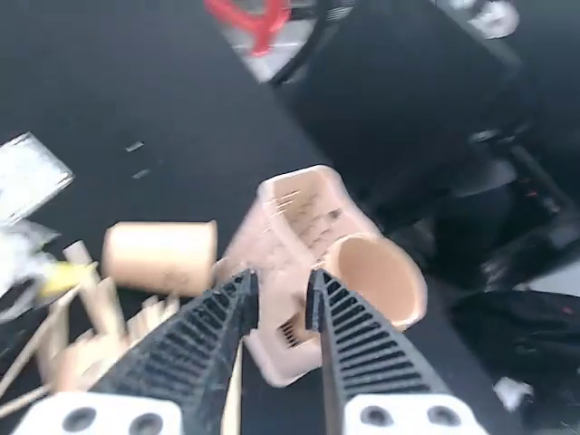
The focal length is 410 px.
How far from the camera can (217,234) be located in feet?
1.459

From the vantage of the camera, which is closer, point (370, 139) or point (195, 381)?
point (195, 381)

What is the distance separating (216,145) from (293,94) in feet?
1.293

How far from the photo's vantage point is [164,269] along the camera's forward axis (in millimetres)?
359

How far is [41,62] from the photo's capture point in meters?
0.460

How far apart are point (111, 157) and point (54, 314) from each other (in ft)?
0.553

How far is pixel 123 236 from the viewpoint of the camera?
1.154ft

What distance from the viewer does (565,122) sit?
919 millimetres

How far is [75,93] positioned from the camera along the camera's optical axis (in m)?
0.457

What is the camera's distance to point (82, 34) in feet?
1.654

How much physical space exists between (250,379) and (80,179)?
10.06 inches

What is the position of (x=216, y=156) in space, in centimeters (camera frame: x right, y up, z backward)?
(-8.3, 6.6, -49.4)

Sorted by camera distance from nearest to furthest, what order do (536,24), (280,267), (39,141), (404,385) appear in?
(404,385) → (280,267) → (39,141) → (536,24)

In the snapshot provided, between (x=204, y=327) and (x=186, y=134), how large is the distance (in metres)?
0.420

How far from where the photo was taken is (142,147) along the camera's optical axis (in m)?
0.457

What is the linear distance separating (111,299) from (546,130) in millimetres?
980

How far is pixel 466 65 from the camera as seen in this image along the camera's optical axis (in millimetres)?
619

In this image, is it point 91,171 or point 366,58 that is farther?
point 366,58

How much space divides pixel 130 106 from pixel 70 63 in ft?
0.273

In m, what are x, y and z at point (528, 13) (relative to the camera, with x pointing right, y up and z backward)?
(0.496, 0.404, -0.836)

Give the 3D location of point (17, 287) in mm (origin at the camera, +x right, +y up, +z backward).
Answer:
(-220, -63, -339)

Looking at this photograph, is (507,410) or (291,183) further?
(507,410)

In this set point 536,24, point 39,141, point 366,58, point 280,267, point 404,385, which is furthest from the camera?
point 536,24
